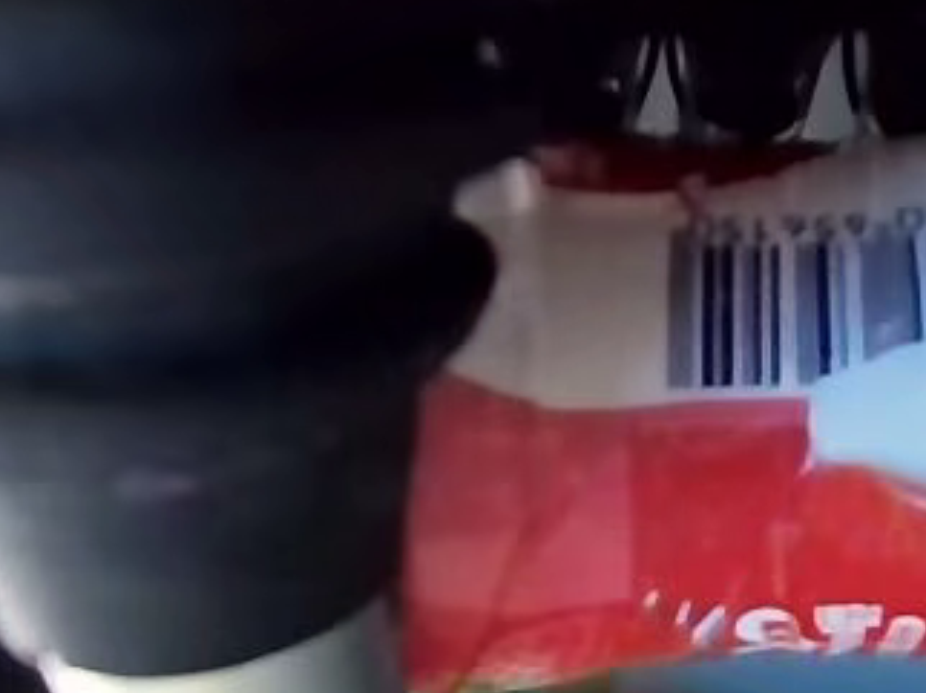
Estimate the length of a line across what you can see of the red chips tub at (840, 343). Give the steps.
Real size ≈ 5.0 cm
Endpoints: (834, 157), (851, 652)
Size in pixels = sqrt((851 - 834)^2 + (652 - 157)^2) = 495 px
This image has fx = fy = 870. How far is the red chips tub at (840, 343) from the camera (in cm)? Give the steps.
Distance from the camera = focal length * real size / size in pixels = 870 * 5.0 / 495 = 8.8 cm
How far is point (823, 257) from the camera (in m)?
0.09
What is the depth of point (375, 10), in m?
0.05
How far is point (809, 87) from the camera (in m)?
0.10
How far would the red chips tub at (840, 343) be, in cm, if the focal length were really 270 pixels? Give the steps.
Distance from the camera = focal length * real size / size in pixels = 270 * 5.0 / 495 = 2.7 cm
